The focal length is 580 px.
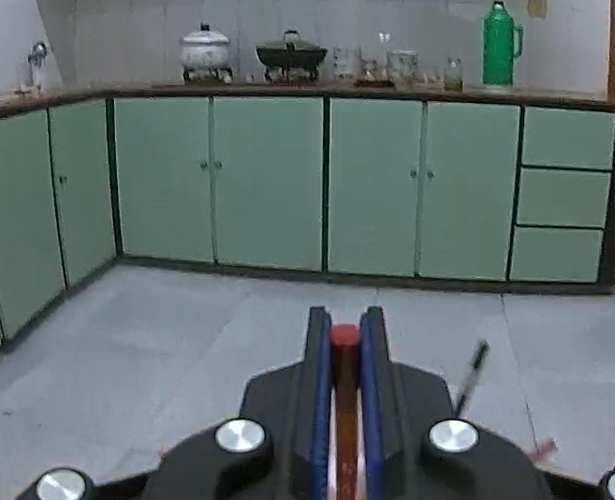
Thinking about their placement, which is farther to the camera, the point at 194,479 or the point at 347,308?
the point at 347,308

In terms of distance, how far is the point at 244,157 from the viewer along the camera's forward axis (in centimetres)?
219.9

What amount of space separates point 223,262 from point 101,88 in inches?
34.98

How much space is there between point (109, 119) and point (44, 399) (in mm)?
1255

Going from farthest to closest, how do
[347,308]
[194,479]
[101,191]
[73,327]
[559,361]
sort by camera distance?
[101,191] > [347,308] > [73,327] > [559,361] > [194,479]

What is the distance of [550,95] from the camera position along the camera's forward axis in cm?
197.6

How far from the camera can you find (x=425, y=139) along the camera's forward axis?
2.024 metres

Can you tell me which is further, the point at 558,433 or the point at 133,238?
the point at 133,238

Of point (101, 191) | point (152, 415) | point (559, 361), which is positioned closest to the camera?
point (152, 415)

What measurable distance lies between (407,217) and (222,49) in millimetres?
1042

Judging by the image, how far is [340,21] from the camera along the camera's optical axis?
8.049 ft

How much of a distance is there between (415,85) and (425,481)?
2.104 meters

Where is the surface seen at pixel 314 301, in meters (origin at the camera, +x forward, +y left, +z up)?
(2.139, -0.027, -0.193)

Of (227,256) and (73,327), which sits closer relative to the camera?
(73,327)

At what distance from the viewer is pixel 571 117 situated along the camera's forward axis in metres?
1.874

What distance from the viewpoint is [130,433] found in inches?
53.27

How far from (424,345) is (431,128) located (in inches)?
30.51

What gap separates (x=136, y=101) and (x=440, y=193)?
49.64 inches

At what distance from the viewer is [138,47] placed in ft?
8.795

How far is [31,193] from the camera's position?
1.778m

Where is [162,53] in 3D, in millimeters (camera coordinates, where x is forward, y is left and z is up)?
(2668, 729, 952)

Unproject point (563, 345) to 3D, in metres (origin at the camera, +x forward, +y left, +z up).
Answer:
(1.738, -0.826, -0.327)

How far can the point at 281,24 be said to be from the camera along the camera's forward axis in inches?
98.83
